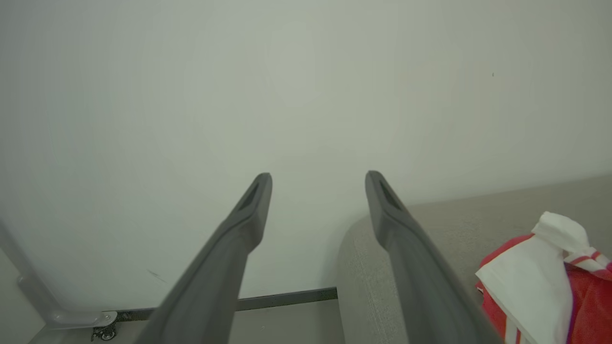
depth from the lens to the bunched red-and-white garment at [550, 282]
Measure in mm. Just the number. 197
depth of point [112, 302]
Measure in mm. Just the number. 656
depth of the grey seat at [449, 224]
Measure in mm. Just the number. 404
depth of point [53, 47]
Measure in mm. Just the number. 395
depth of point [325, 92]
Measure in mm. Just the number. 446
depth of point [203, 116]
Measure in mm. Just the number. 458
